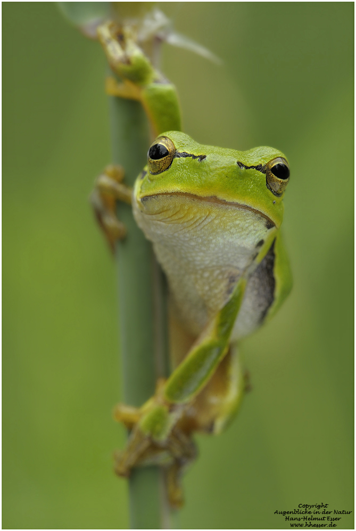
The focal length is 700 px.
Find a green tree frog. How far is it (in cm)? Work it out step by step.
Pixel: (197, 261)
Endpoints: (126, 31), (179, 503)
Apparent span = √((179 - 126)² + (503 - 31)²) = 475 px
True span ≈ 5.2 cm
Depth = focal length · true span / apparent span = 700 · 5.2 / 475 = 7.7 cm
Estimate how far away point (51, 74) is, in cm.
10.1
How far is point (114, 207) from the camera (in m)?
0.082
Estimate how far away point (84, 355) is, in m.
0.095
